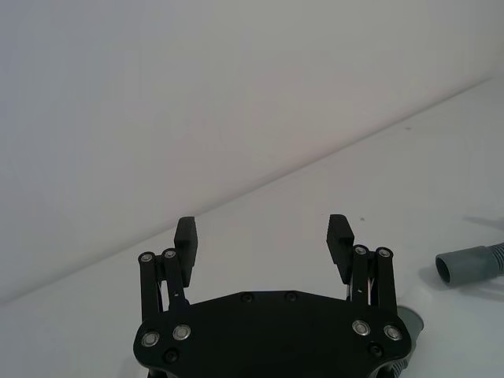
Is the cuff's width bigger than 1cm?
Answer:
Yes
